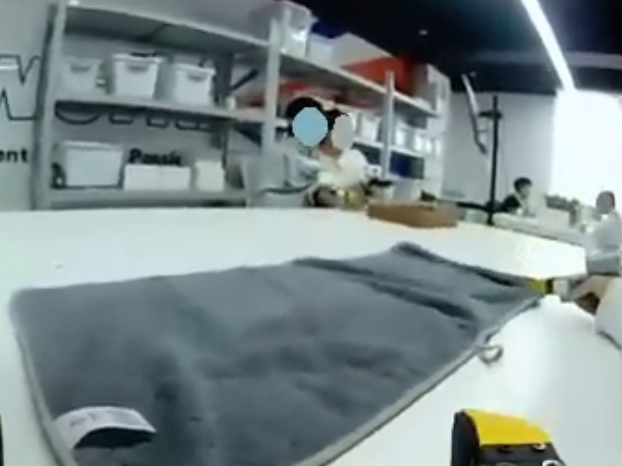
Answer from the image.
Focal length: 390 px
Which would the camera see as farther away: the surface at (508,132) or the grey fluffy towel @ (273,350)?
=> surface at (508,132)
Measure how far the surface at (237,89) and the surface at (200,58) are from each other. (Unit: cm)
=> 43.1
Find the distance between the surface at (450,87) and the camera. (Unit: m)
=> 5.948
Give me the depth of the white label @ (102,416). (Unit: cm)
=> 16.9
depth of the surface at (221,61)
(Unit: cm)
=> 304.9
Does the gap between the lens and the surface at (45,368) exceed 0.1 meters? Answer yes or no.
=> Yes.
